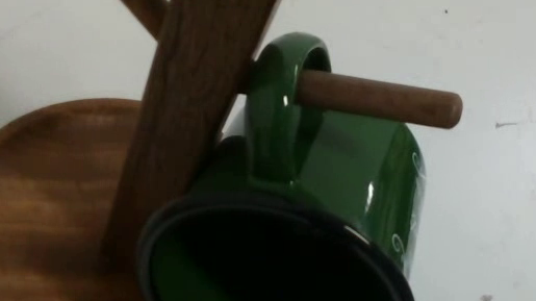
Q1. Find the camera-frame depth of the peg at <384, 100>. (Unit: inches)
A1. 6.7

